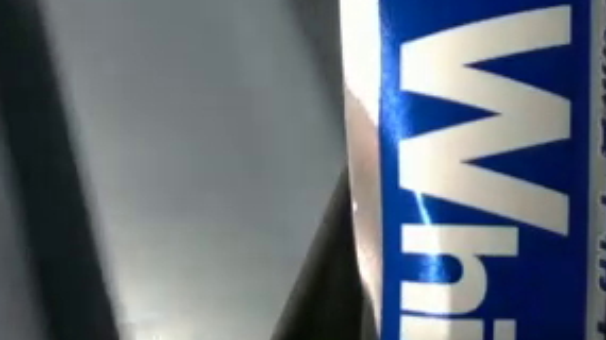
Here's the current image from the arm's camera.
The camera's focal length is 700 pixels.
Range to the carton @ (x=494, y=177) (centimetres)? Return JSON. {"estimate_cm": 7.3}
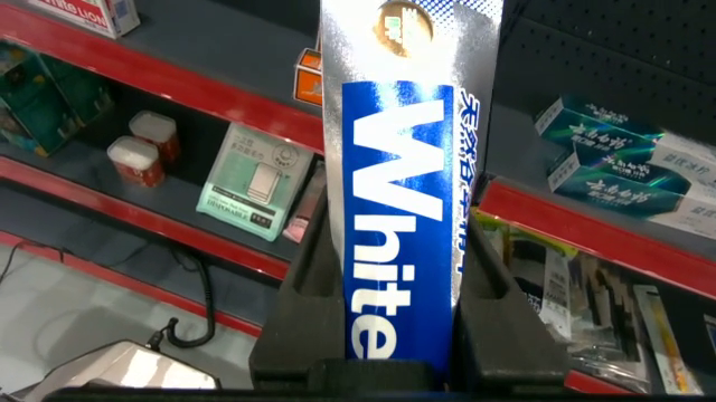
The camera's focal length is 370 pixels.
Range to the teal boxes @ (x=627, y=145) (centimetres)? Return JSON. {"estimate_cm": 44.4}
